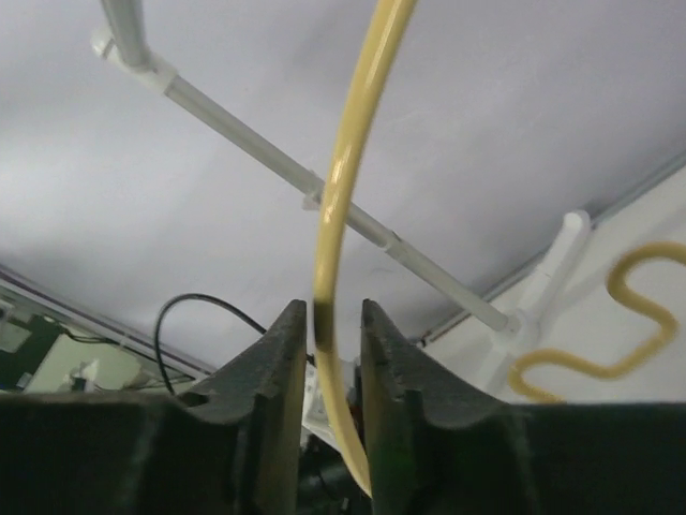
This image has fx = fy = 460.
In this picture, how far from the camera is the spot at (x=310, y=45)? 55.0 centimeters
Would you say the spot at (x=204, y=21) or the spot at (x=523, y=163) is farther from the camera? the spot at (x=523, y=163)
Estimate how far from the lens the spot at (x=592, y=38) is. 54.2 centimeters
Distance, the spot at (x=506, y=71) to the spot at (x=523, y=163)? 13.4 centimeters
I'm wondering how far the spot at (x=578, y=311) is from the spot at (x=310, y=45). 45.6 centimeters
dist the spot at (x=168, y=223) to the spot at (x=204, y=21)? 30.2 centimeters
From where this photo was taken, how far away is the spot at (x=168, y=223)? 70.7 centimeters
